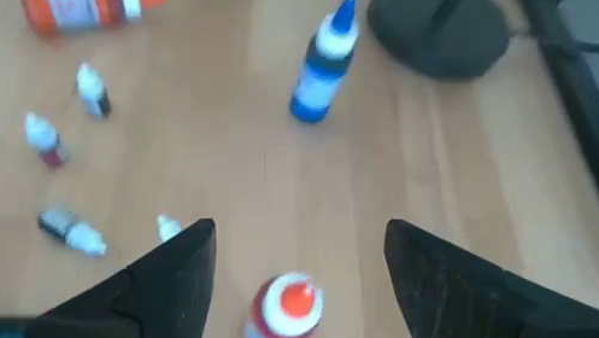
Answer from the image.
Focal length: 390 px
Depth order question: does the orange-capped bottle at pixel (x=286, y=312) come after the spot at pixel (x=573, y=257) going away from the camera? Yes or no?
no
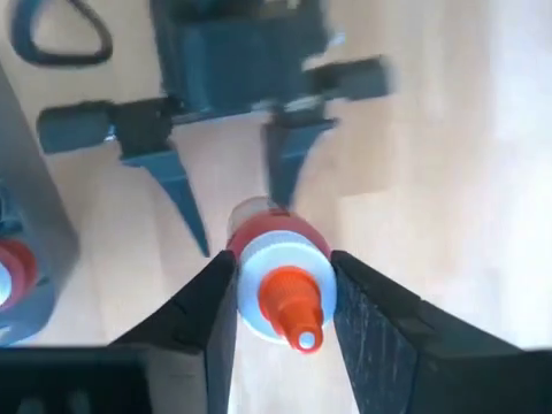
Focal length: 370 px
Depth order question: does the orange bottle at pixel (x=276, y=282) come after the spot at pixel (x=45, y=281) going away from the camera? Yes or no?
no
